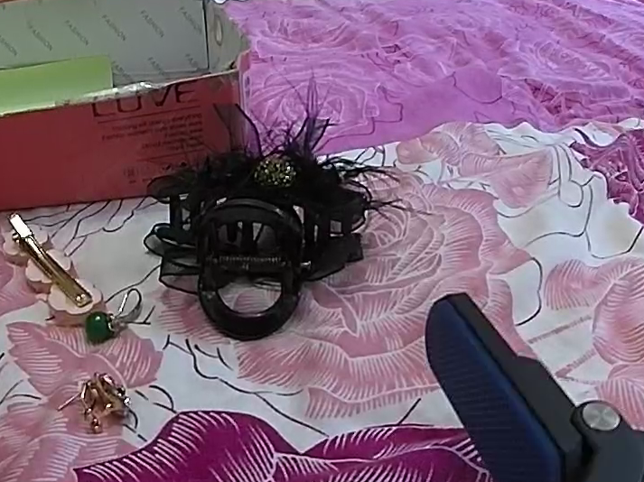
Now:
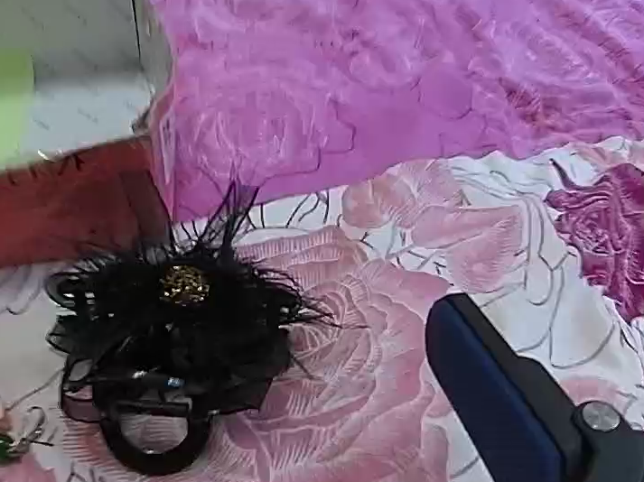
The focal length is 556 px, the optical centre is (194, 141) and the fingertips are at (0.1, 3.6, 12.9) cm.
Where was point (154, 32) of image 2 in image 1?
[226, 33]
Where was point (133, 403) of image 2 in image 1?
[232, 262]
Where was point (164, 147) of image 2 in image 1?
[246, 98]
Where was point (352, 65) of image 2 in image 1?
[396, 69]
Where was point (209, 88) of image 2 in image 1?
[273, 84]
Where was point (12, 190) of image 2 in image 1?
[117, 116]
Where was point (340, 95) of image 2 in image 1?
[388, 85]
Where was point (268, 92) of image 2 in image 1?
[326, 83]
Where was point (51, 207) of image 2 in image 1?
[150, 136]
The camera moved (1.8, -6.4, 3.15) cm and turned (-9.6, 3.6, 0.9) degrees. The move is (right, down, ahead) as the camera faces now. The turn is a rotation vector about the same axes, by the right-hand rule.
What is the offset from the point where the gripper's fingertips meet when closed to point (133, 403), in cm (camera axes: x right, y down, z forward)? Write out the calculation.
Match in image 1: (232, 262)
Lens distortion: too large to triangulate
Depth by eye ≈ 14.1 cm
Right of the camera ≈ -1.7 cm
Down from the camera ≈ 7.2 cm
From the fingertips = (right, down, depth) − fingertips = (-1.7, 7.2, 14.1) − (0.1, 3.6, 12.9) = (-1.8, 3.6, 1.2) cm
Would closing now pinch that exact spot? no
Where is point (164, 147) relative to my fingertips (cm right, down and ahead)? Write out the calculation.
Match in image 1: (246, 98)
Lens distortion: small
Without the rotation = (246, 98) rotated by (9.6, -3.6, -0.9) degrees = (210, 2)
Parallax in y = 2 − 147 = -145 px
Pixels from centre = 2 − 141 = -139 px
Depth = (focal length × move down − pixels from centre × move ahead) / parallax = (556 × (-6.4) − (-139) × 3.15) / (-145) = (-3558.4 − (-437.85)) / (-145) = -3120.55 / (-145) = 21.5 cm
Right of the camera = (x − centre x) × depth / focal length = (164 − 194) × 21.5 / 556 = -1.2 cm
Down from the camera = (y − centre y) × depth / focal length = (147 − 141) × 21.5 / 556 = 0.2 cm
From the fingertips = (right, down, depth) − fingertips = (-1.2, 0.2, 21.5) − (0.1, 3.6, 12.9) = (-1.3, -3.4, 8.6) cm
Would closing now pinch that exact spot? no
